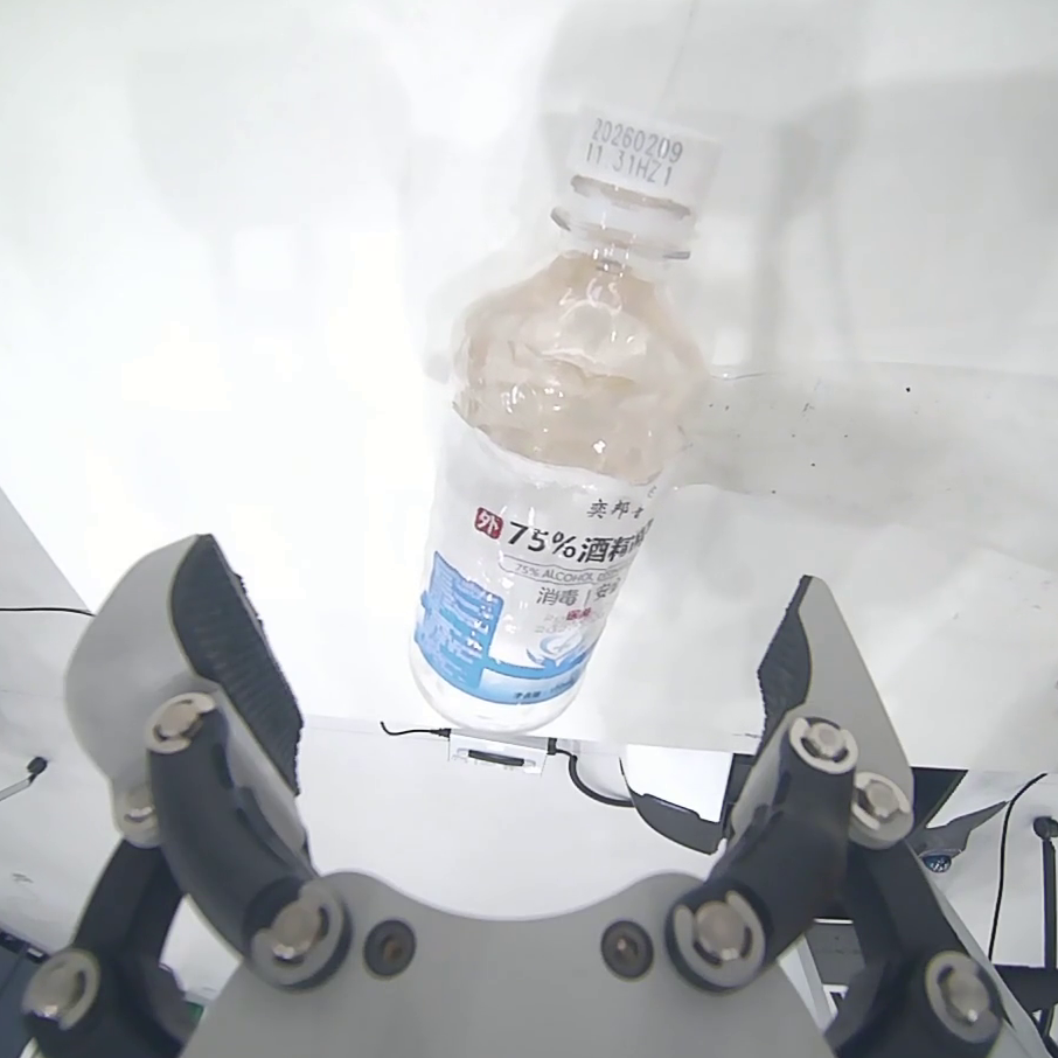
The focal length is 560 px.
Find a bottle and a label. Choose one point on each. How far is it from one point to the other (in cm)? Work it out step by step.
Bottle: pixel (578, 368), depth ≈ 12.5 cm
Label: pixel (531, 551), depth ≈ 14.1 cm
Gap across the image ≈ 4.2 cm
Depth gap = 14.1 − 12.5 = 1.6 cm
Distance = √(gap across the image² + depth gap²) = √(4.2² + 1.6²) = 4.5 cm
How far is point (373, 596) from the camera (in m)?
0.25
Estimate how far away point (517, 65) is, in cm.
12.5
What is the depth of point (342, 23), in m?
0.12
